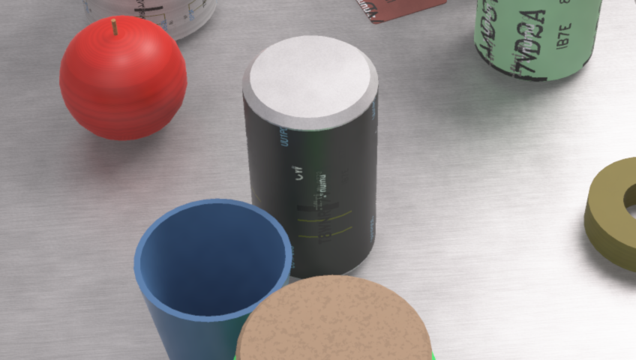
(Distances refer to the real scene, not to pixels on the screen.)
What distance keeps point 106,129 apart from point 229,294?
0.455 feet

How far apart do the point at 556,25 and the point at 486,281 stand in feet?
0.539

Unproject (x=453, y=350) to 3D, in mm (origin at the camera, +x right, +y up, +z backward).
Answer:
(69, -87, -669)

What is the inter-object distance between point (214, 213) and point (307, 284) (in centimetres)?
8.0

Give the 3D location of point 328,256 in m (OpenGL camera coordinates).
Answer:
(0.006, -0.040, -0.682)

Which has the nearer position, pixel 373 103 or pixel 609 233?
pixel 373 103

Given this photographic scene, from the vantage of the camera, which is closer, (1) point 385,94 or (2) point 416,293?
(2) point 416,293

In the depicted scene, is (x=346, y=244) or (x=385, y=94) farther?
(x=385, y=94)

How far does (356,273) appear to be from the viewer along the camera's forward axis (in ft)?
2.310

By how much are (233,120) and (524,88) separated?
17.8 centimetres

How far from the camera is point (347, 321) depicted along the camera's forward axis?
0.557m

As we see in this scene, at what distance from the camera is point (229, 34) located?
2.748 ft

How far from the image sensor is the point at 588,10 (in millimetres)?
764

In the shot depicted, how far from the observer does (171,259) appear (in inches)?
24.99

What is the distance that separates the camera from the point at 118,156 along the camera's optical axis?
76.6 cm

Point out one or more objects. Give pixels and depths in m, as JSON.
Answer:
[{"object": "can", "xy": [315, 149], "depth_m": 0.622}]

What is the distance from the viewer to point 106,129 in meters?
0.743

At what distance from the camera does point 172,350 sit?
0.618 m
